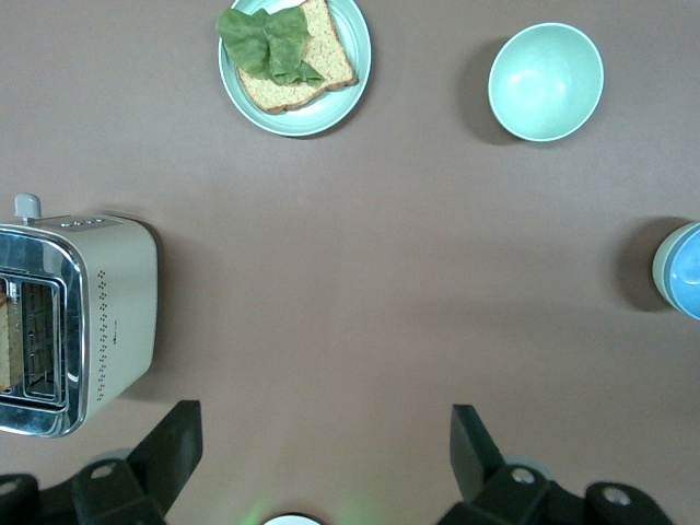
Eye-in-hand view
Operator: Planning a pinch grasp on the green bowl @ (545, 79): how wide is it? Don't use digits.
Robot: Thirteen centimetres.
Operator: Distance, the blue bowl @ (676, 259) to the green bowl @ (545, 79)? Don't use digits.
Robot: Twenty-eight centimetres.
